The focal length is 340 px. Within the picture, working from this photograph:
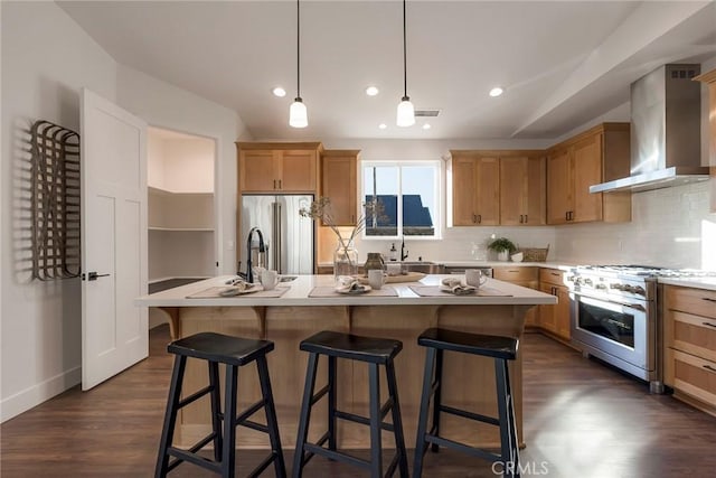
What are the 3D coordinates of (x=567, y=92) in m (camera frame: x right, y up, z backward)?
(2.15, 1.50, -3.45)

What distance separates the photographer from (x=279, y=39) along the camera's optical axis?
109 inches

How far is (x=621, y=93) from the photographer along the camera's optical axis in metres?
3.38

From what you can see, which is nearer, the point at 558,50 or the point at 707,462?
the point at 707,462

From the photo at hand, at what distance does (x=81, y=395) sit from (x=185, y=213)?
2.81 metres

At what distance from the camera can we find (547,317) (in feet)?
13.4

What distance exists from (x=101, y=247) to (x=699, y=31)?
4768 millimetres

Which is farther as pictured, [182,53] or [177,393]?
[182,53]

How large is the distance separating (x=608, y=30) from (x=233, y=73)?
3269 mm

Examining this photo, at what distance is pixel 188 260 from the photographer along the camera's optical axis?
4.84 m

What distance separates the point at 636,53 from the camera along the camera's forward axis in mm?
2574

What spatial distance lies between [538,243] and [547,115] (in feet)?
6.10

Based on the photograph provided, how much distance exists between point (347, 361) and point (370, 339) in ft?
1.30

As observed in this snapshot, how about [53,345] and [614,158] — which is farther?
[614,158]

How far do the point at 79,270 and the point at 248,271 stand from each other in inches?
70.8

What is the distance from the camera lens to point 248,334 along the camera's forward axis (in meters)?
1.95

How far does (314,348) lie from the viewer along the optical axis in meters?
1.54

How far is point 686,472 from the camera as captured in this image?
172 centimetres

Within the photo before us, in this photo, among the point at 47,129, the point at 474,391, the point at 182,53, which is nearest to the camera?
the point at 474,391

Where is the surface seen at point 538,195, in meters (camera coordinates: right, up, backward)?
(2.51, 0.61, -4.68)

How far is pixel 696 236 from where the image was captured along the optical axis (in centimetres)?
288

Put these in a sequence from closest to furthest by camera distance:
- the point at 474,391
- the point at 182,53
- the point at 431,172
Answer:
1. the point at 474,391
2. the point at 182,53
3. the point at 431,172

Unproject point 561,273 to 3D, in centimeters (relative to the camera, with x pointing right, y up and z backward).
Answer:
(230, -39, -381)
